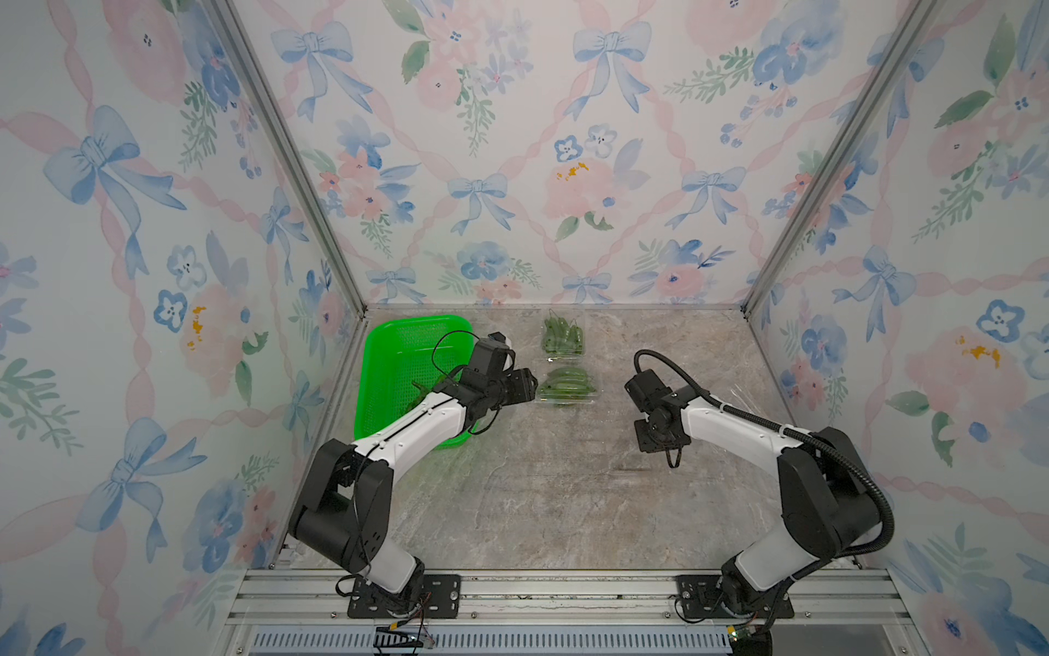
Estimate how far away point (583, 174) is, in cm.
95.3
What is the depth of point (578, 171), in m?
0.949
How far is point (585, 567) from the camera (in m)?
0.797
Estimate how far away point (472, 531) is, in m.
0.834
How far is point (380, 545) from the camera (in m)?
0.482
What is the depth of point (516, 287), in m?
1.212
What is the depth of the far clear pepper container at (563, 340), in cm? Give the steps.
Physical span ≈ 12.8 cm
Opposite edges: (540, 336), (586, 345)
Apparent span = sqrt((586 - 540)^2 + (345 - 336)^2) = 47 px
Focal length ≈ 410 px
Depth = focal length * physical span / apparent span = 410 * 12.8 / 47 = 111.7 cm
